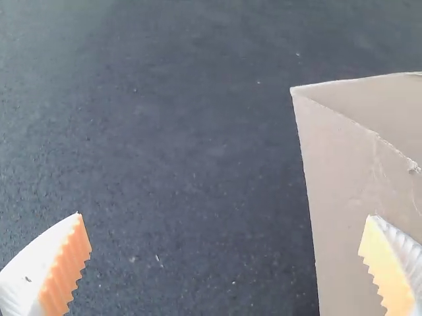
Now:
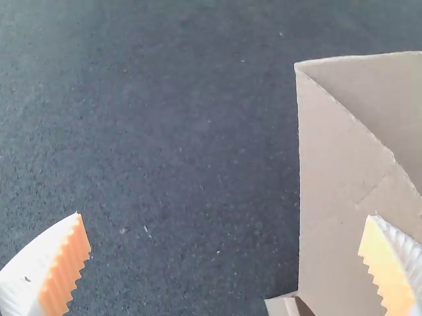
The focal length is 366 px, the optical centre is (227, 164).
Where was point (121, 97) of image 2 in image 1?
[131, 119]
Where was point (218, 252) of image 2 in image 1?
[234, 283]
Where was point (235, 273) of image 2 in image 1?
[251, 304]
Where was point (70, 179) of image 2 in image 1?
[77, 203]
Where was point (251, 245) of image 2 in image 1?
[268, 276]
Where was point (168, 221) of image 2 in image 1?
[181, 250]
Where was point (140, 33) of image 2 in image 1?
[151, 51]
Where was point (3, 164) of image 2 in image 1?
[6, 184]
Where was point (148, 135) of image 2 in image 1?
[160, 160]
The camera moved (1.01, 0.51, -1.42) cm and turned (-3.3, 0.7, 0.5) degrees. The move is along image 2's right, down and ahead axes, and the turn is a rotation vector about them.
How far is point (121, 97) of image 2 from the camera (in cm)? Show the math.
Match in image 1: (131, 119)
Lens distortion: too large to triangulate
Depth ≈ 33.8 cm
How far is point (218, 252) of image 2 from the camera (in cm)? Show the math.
Match in image 1: (234, 283)
Lens distortion: too large to triangulate
Depth ≈ 28.6 cm
